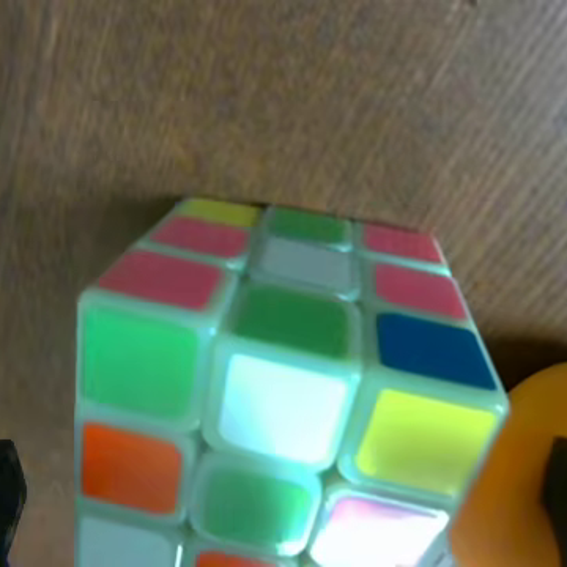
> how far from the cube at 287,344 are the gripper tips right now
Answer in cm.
The gap is 4.2 cm.
